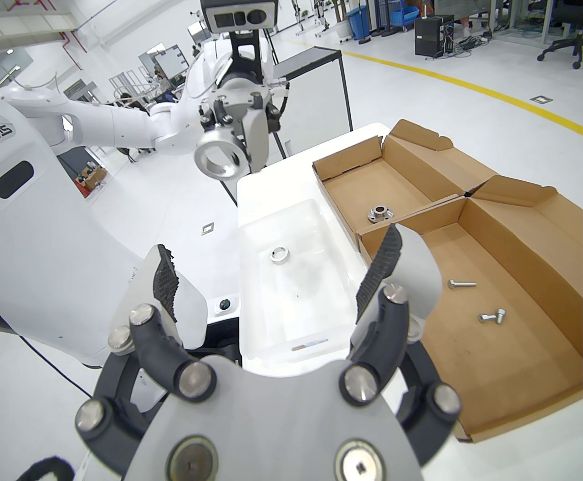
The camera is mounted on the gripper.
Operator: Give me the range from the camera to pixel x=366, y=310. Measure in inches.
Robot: 3.1 in
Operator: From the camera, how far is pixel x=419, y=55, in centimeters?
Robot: 299.3 cm
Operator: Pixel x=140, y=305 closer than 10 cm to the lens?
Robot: Yes
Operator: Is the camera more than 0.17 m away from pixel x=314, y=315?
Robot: Yes
